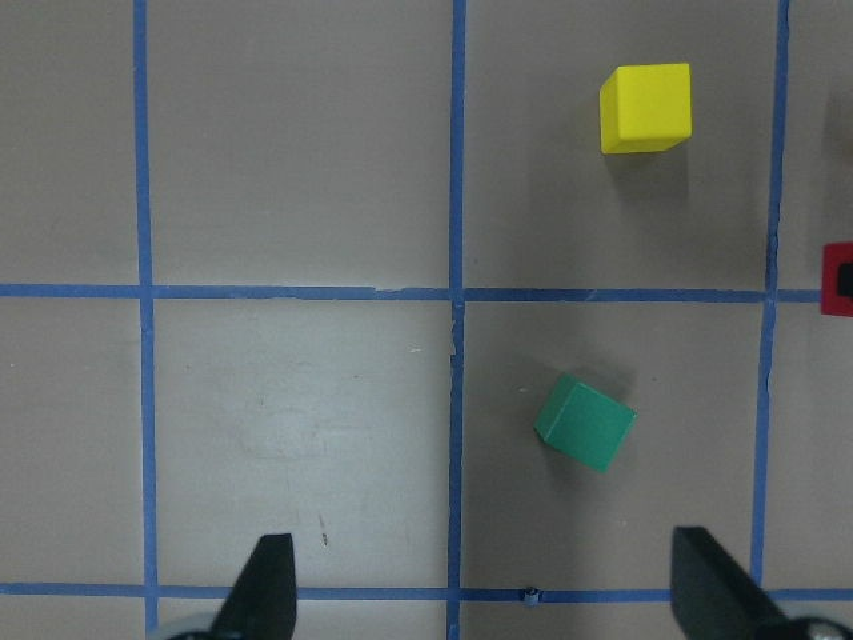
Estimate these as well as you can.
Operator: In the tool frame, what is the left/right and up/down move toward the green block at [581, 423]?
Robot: right 0.091 meters, then down 0.043 meters
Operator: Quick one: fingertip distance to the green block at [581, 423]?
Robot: approx. 0.285 meters
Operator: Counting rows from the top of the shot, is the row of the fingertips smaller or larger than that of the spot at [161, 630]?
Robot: smaller
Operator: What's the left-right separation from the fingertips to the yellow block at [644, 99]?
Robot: right 0.130 meters
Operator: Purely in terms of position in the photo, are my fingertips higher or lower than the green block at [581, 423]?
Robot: lower
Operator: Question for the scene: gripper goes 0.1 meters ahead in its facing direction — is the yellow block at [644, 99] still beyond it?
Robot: yes
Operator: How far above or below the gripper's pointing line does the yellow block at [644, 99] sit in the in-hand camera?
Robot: up 0.178 meters
